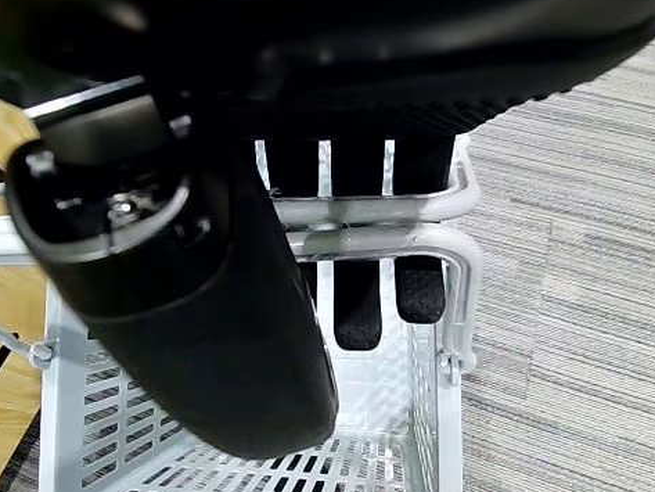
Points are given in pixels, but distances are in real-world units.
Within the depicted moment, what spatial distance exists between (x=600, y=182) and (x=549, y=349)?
1.164 ft

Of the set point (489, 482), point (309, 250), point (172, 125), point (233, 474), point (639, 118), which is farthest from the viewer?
point (639, 118)

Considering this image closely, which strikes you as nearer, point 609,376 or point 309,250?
point 309,250

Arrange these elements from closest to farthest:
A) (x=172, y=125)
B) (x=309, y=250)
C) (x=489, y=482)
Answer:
(x=172, y=125) < (x=309, y=250) < (x=489, y=482)

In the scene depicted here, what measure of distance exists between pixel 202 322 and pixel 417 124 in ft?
0.163

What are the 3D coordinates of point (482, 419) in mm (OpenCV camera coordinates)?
(224, 250, 589)

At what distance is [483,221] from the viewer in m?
0.755

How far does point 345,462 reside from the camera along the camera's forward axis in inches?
14.93

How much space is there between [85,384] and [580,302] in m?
0.688

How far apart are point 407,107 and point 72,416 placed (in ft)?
1.053

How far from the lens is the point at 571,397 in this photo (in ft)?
1.952

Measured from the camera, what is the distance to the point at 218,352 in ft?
0.225

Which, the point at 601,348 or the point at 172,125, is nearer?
the point at 172,125

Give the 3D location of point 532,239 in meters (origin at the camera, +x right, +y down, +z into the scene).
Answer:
(0.358, -0.011, 0.730)

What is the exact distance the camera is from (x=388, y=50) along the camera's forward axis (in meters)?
0.053

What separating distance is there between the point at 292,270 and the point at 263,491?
30.6cm

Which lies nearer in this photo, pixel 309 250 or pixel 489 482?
pixel 309 250

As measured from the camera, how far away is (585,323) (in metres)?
0.647

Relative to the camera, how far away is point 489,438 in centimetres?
57.5

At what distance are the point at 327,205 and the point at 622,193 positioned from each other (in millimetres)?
860

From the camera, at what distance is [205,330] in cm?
6.5

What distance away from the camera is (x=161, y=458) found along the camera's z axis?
1.131ft

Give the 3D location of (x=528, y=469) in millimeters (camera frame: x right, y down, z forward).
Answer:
(274, 305, 553)
